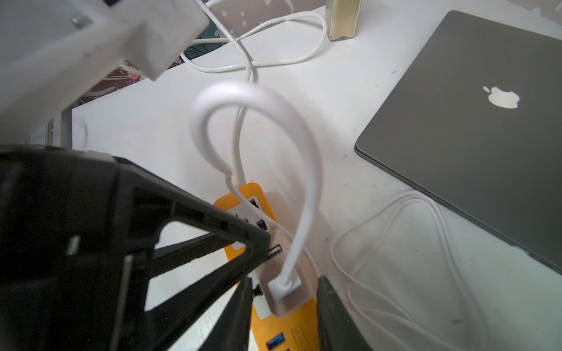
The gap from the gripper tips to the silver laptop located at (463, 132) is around 249 millimeters.
